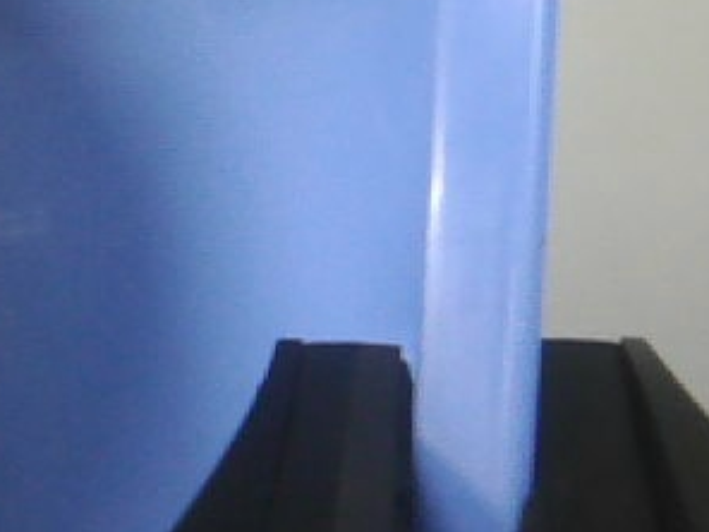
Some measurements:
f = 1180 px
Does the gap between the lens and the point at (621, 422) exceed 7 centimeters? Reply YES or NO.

YES

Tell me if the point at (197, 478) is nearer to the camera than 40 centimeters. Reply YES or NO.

YES

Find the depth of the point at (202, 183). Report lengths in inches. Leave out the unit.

7.2

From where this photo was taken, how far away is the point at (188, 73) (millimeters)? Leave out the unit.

183

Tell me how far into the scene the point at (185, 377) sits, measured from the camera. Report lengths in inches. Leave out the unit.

7.5

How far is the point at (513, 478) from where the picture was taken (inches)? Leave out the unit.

4.0

